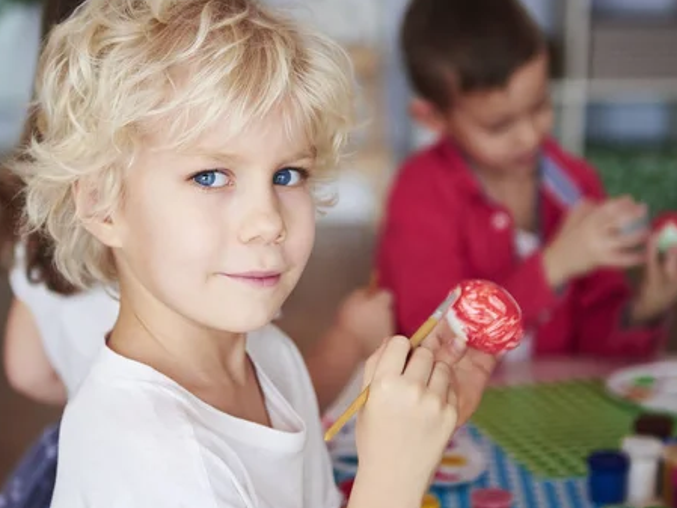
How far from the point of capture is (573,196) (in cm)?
220

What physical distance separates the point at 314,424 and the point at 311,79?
0.40 m

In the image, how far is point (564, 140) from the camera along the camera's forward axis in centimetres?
522

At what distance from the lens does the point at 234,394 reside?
1.11 m

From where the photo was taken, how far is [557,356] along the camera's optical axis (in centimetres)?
190

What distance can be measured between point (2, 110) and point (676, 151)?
4.46 meters

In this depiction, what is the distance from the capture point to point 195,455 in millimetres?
924

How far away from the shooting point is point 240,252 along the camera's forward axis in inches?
38.3

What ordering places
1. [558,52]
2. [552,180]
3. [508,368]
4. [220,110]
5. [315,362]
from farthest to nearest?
[558,52] > [552,180] > [508,368] > [315,362] > [220,110]

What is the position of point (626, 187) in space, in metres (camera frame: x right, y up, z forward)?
(1.31, 0.30, 5.14)

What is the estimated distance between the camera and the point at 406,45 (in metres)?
2.06

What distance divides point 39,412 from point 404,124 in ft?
9.60

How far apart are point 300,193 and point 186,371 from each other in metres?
0.20

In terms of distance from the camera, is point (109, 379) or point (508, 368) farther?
point (508, 368)

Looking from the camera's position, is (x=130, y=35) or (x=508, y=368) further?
(x=508, y=368)

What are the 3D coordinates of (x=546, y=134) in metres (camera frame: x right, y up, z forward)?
(0.38, 0.22, 2.04)

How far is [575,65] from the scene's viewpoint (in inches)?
203

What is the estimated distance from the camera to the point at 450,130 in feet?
6.71

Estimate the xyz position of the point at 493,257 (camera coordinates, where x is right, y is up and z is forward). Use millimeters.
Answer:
(288, -6, 2089)

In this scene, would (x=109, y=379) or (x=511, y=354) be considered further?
(x=511, y=354)

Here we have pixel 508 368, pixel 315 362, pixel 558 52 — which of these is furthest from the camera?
pixel 558 52

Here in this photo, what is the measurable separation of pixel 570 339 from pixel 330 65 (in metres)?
1.23

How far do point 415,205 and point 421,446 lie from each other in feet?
3.90
